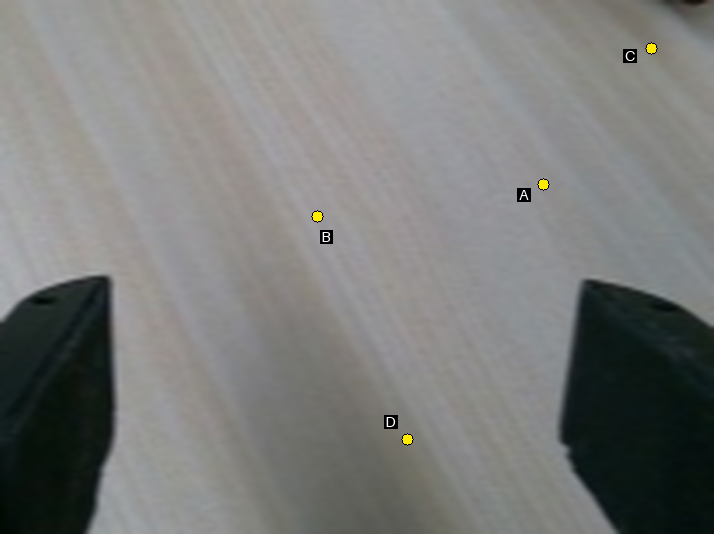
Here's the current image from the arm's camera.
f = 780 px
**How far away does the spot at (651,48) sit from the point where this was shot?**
about 17.6 cm

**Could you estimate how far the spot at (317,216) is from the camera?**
about 16.4 cm

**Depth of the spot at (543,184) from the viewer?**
about 16.8 cm

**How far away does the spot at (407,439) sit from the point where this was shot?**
about 15.3 cm

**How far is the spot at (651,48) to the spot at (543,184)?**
about 4.0 cm

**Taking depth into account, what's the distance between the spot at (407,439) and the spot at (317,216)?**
about 4.9 cm

